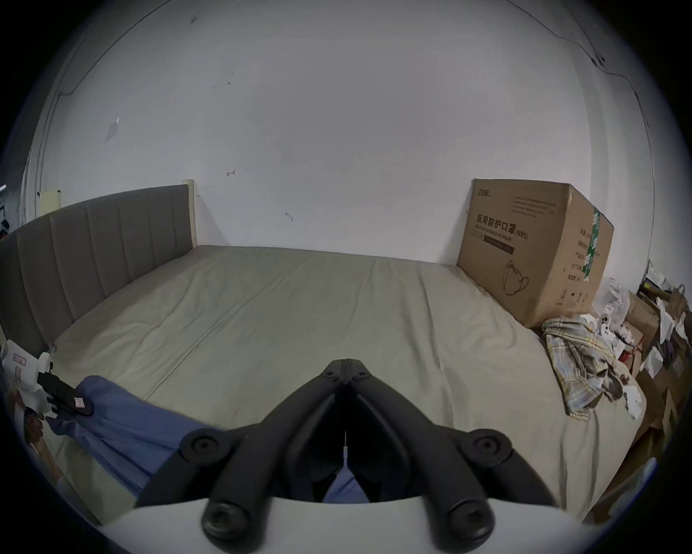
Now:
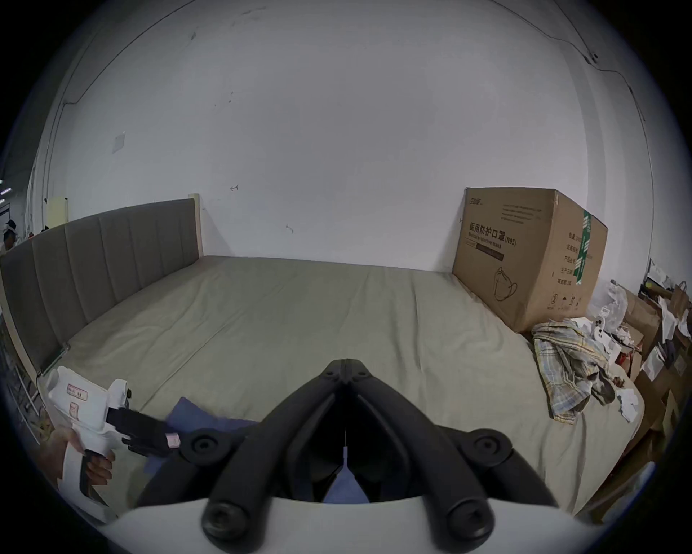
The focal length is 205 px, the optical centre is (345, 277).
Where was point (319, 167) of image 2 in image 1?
[322, 152]
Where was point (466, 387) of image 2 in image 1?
[488, 386]
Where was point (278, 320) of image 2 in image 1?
[280, 315]
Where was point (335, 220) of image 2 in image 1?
[338, 208]
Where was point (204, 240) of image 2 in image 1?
[198, 228]
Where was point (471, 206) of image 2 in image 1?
[478, 198]
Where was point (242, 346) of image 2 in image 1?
[242, 346]
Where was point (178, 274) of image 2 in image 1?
[171, 265]
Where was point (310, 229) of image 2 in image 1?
[311, 218]
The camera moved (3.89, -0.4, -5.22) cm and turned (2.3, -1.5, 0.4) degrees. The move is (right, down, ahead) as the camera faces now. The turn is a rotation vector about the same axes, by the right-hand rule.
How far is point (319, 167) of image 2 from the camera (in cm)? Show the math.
In image 1: (322, 152)
Lens distortion: too large to triangulate
Depth by eye ~ 91.5 cm
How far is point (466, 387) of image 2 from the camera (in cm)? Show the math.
In image 1: (488, 386)
Lens distortion: too large to triangulate
Depth by eye ~ 34.2 cm
